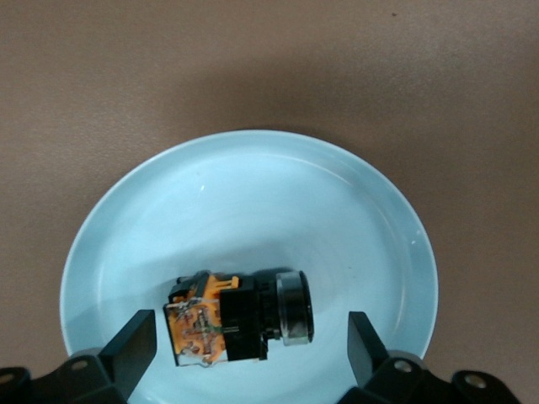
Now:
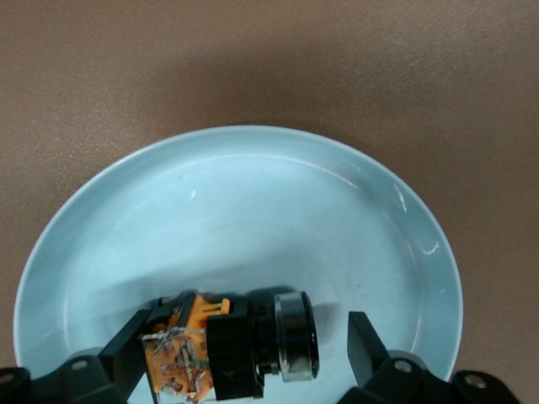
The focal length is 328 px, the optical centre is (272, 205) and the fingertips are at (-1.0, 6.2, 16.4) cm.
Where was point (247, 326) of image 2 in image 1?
[253, 299]
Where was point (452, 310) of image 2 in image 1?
[430, 291]
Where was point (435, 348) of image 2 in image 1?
[416, 323]
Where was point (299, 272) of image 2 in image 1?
[298, 255]
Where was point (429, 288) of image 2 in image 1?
[410, 271]
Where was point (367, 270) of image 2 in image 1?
[357, 254]
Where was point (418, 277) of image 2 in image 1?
[401, 262]
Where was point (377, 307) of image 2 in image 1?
[366, 288]
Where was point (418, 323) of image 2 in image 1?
[402, 302]
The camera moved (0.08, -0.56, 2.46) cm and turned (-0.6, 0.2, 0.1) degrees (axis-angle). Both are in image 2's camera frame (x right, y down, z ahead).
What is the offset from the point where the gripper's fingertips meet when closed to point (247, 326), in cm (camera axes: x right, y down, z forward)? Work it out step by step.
In image 1: (253, 299)
Lens distortion: small
Without the rotation = (253, 299) rotated by (0.6, -0.2, -0.1) degrees = (252, 295)
Parallax in y = 295 - 326 = -31 px
Pixels from centre = 295 - 205 = 90 px
Depth = (focal length · move down - pixels from centre · move ahead) / parallax = (328 · (-0.56) - 90 · 2.46) / (-31) = (-183.68 - 221.4) / (-31) = -405.08 / (-31) = 13.1 cm
Right of the camera = (x - centre x) · depth / focal length = (247 - 272) · 13.1 / 328 = -1.0 cm
Down from the camera = (y - centre y) · depth / focal length = (326 - 205) · 13.1 / 328 = 4.8 cm
Offset = (right, down, depth) - fingertips = (-1.0, 4.8, 13.1) - (-1.0, 6.2, 16.4) = (0.0, -1.4, -3.3) cm
Is that point where the fingertips would close? maybe
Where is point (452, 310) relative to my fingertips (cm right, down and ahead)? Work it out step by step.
In image 1: (430, 291)
Lens distortion: small
Without the rotation = (430, 291) rotated by (0.6, -0.2, -0.1) degrees = (428, 287)
Parallax in x = 428 - 452 = -24 px
Pixels from centre = 428 - 272 = 156 px
Depth = (focal length · move right - pixels from centre · move ahead) / parallax = (328 · 0.08 - 156 · 2.46) / (-24) = (26.24 - 383.76) / (-24) = -357.52 / (-24) = 14.9 cm
Right of the camera = (x - centre x) · depth / focal length = (452 - 272) · 14.9 / 328 = 8.2 cm
Down from the camera = (y - centre y) · depth / focal length = (310 - 205) · 14.9 / 328 = 4.8 cm
Offset = (right, down, depth) - fingertips = (8.2, 4.8, 14.9) - (-1.0, 6.2, 16.4) = (9.2, -1.4, -1.5) cm
Is that point where the fingertips would close? no
